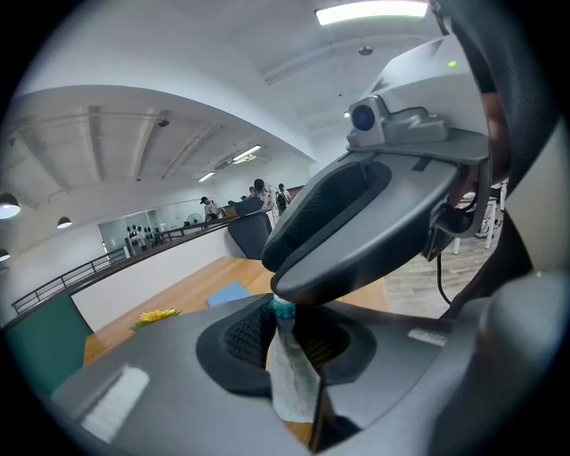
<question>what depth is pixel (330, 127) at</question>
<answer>3.621 meters</answer>
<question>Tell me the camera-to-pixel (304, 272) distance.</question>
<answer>0.067 meters</answer>
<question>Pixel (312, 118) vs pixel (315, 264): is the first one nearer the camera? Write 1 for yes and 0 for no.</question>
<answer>0</answer>
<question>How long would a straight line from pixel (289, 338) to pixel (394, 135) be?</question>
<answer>0.159 meters</answer>
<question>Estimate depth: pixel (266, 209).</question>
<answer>1.414 meters</answer>
